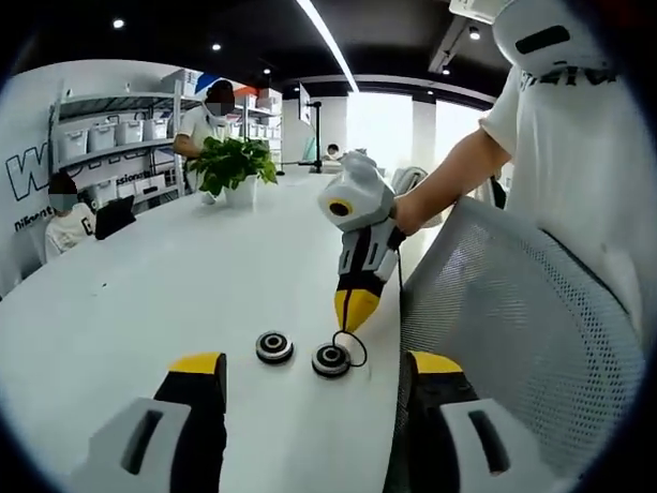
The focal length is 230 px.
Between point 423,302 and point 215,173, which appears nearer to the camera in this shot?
point 423,302

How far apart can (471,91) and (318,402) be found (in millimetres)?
5843

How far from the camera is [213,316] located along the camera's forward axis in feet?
0.962

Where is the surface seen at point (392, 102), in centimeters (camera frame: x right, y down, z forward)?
(161.2, -359.6, 464.8)

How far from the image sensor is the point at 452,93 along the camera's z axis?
394.1 centimetres

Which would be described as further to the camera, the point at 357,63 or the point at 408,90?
the point at 408,90

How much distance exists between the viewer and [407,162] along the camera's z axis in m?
5.079

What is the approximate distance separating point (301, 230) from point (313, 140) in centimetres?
187.7

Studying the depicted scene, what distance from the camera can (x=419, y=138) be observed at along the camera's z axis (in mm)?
4819

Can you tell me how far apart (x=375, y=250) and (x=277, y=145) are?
4898 millimetres

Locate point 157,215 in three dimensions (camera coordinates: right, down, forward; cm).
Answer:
(-77.3, -14.4, 80.2)

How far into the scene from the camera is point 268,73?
140.58 inches

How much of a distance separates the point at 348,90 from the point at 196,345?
616.3cm

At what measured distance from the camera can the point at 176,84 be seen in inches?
63.62

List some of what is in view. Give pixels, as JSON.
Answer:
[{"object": "grey mesh chair", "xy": [521, 334]}]

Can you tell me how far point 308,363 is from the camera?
234 millimetres

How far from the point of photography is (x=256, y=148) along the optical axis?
82.3 cm

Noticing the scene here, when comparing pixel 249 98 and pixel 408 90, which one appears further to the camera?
pixel 408 90
